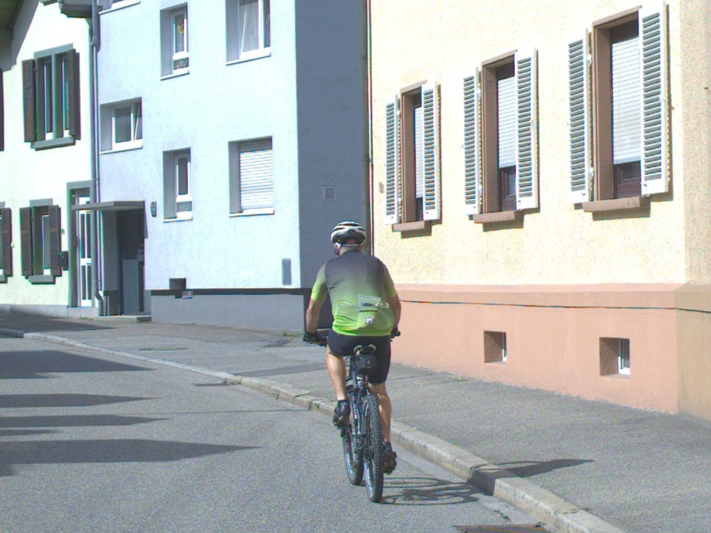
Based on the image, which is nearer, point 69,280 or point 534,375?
point 534,375

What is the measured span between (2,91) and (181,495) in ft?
130

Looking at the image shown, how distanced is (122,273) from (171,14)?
19.0 ft

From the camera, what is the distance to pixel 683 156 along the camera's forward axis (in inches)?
675

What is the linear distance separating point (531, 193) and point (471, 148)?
4.85 ft

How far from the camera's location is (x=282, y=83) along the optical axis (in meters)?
39.5

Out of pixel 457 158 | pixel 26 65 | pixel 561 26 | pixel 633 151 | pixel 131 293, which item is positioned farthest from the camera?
pixel 26 65

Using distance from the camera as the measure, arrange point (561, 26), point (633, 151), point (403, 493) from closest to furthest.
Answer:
point (403, 493) < point (633, 151) < point (561, 26)

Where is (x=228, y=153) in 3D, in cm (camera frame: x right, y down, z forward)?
(-242, -213, 4151)

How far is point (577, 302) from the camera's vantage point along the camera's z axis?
781 inches

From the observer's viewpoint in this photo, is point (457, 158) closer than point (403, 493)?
No

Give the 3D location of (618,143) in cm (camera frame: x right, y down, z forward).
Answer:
(230, -107, 1896)

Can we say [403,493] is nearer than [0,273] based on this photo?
Yes

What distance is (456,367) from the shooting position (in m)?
24.0

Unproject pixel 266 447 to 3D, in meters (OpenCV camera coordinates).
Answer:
(-0.72, 1.45, 17.55)

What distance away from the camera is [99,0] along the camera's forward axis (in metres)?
46.1

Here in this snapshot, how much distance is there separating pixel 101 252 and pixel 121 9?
17.8 ft

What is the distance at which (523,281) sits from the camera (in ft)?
71.4

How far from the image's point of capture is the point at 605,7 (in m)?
19.2

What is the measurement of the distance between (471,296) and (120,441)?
6.37m

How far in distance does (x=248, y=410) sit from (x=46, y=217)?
29.3m

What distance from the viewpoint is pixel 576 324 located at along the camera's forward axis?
1991 cm

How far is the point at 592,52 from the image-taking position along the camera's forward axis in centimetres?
1947
